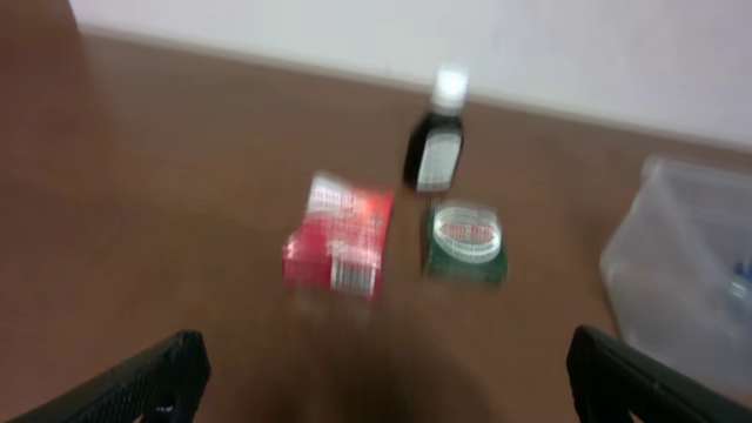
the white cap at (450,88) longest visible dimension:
1.6 inches
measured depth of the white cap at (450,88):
12.4 inches
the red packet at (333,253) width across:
2.4 inches
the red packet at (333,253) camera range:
10.2 inches
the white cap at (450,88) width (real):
1.1 inches
